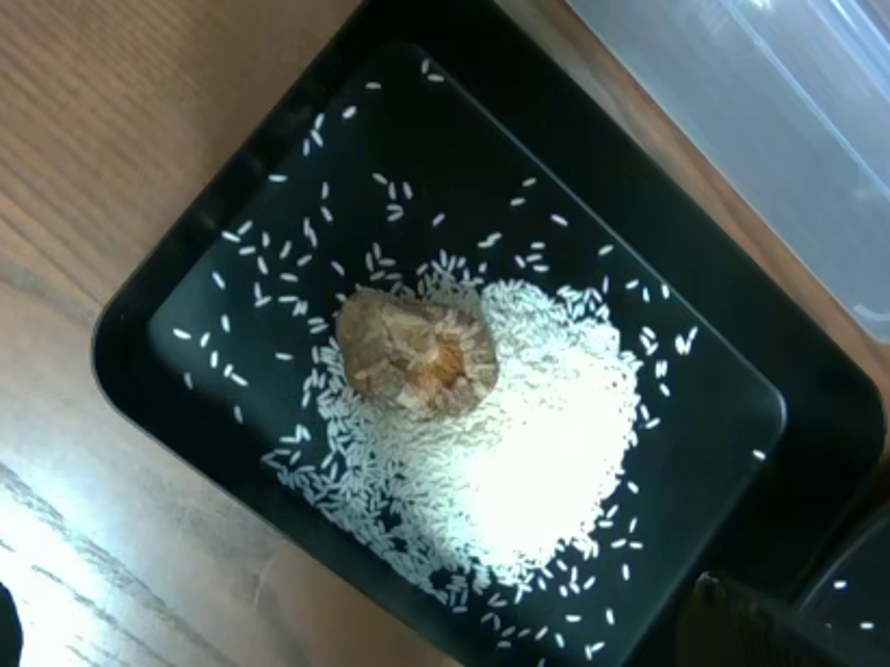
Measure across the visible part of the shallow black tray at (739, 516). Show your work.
Real span ≈ 28.2 cm
Edges: (239, 153), (794, 586)
Apparent span = √((794 - 239)² + (586 - 153)²) = 704 px
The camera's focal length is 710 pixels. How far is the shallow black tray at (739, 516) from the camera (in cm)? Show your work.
Depth = focal length × real span / apparent span = 710 × 28.2 / 704 = 28.4 cm
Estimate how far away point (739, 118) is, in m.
0.277
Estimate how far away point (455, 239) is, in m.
0.280
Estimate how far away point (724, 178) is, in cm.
31.2
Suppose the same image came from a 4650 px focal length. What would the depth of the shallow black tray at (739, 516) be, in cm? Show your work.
Depth = focal length × real span / apparent span = 4650 × 28.2 / 704 = 186.3 cm
